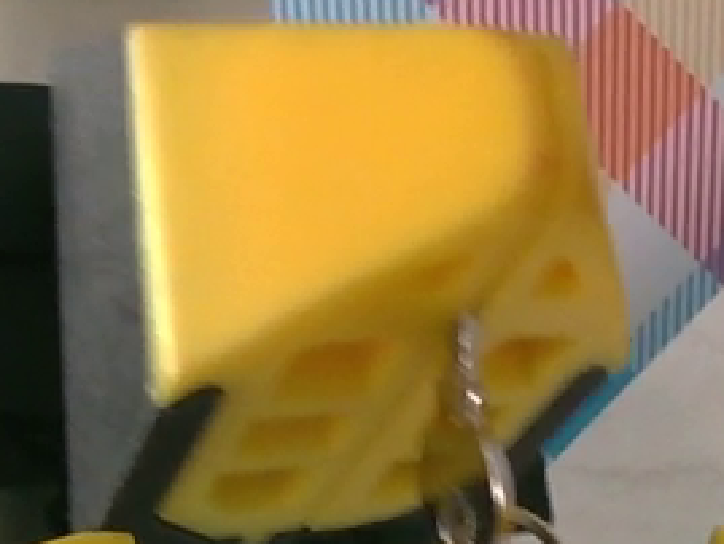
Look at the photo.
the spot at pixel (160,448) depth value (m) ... 0.09
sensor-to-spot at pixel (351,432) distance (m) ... 0.10
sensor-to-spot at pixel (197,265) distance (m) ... 0.09
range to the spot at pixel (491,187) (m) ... 0.08
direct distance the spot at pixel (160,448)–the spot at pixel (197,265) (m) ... 0.02
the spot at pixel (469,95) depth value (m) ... 0.08
